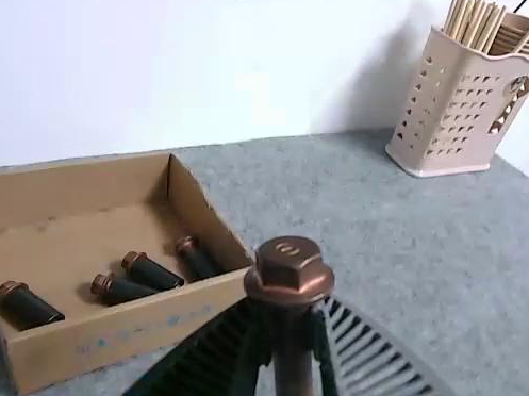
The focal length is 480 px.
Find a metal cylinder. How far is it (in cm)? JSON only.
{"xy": [28, 311], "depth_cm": 30.0}
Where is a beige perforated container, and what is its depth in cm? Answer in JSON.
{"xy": [467, 93], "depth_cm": 53.5}
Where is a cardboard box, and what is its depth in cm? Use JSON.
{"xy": [51, 226], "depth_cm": 38.1}
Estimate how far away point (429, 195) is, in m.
0.569
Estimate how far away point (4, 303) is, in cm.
30.3
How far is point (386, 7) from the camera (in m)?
0.556
